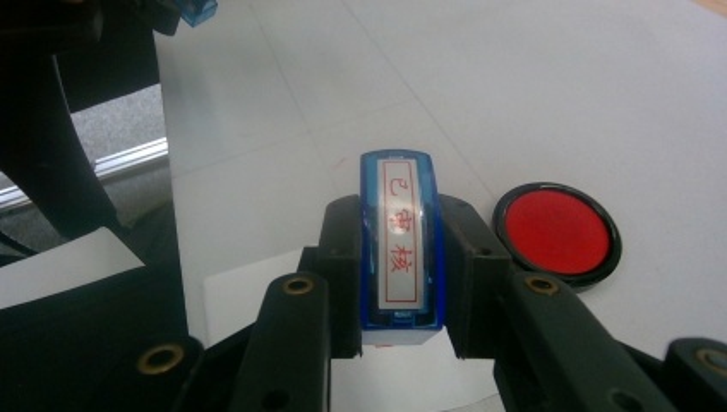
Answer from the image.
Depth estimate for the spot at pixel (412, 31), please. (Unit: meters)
0.359 meters

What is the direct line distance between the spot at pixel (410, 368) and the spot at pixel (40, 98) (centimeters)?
36.7 centimeters

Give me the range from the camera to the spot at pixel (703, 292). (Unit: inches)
7.8 inches

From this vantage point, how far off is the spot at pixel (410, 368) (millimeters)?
186 millimeters

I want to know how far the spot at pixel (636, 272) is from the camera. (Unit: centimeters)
20.6 centimeters

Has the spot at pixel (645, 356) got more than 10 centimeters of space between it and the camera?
No

